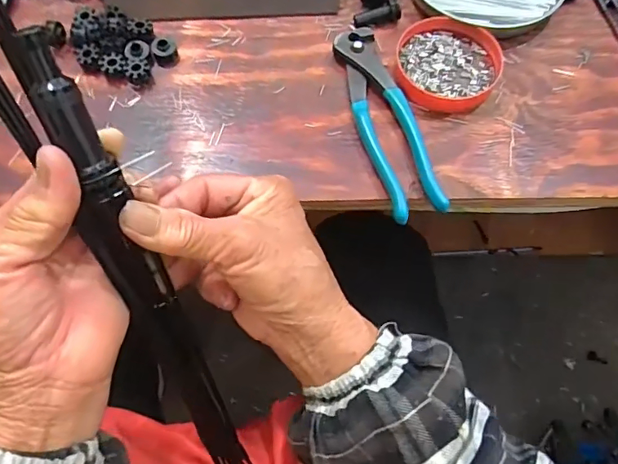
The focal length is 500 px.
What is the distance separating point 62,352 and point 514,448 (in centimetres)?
24.8

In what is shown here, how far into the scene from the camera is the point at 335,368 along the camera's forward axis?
0.841 feet

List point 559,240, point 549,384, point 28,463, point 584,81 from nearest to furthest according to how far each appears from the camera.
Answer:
1. point 28,463
2. point 584,81
3. point 549,384
4. point 559,240

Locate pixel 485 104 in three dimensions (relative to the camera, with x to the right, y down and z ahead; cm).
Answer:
(13.5, -9.8, 37.7)

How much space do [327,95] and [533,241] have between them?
0.945 m

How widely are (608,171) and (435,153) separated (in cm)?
12.7

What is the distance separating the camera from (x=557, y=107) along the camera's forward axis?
0.376 metres

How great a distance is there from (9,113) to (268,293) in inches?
5.36

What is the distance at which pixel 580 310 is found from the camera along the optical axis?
3.641 ft

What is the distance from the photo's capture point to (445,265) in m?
1.128

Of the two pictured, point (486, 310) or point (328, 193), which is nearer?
point (328, 193)

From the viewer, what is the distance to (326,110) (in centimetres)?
37.5

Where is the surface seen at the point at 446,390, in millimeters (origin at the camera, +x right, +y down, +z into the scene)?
(67, 77, 239)

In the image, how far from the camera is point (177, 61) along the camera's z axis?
39.4cm

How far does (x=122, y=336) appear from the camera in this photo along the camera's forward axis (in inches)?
10.19

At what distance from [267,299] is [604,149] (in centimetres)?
28.1

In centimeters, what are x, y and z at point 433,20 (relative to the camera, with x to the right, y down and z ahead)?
(9.9, -16.7, 39.1)

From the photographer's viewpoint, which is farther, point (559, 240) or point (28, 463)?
point (559, 240)

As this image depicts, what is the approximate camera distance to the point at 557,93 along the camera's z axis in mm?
383

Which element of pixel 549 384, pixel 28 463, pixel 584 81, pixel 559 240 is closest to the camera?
pixel 28 463

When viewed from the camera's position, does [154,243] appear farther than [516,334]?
No

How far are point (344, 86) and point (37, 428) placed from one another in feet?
0.966

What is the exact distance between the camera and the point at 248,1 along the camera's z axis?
0.416m
